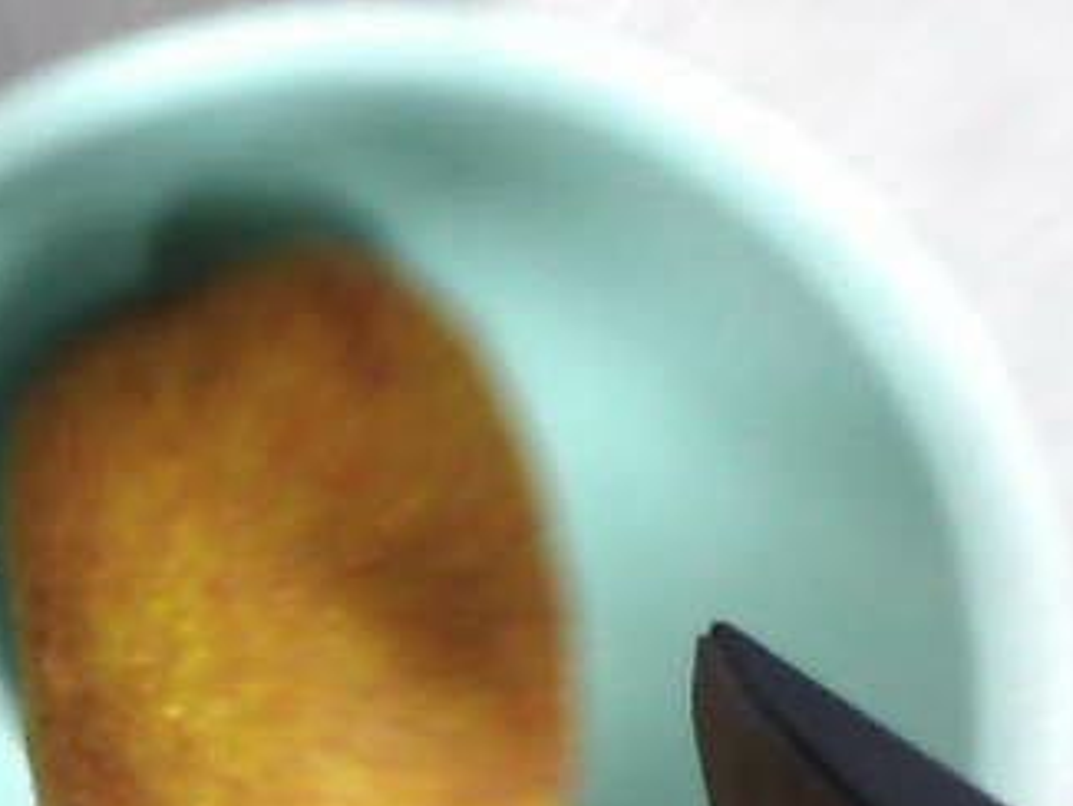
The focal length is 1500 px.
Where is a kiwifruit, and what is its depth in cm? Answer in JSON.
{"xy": [288, 622], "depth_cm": 12.9}
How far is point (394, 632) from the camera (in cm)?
13.1
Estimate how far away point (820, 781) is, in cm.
9.6
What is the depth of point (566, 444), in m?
0.183
